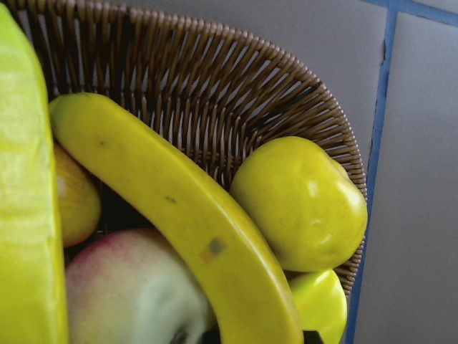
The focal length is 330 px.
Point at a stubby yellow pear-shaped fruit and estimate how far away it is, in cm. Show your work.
Location: (301, 198)
Opposite edges: (262, 145), (343, 261)
Apparent size = √((343 − 262)² + (261 − 145)²) = 141 px
Physical size ≈ 7.5 cm
Depth = focal length × physical size / apparent size = 330 × 7.5 / 141 = 17.6 cm
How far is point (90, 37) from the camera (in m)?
0.15
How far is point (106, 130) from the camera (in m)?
0.13
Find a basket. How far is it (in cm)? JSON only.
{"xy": [217, 89], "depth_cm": 19.2}
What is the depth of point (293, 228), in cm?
16.1
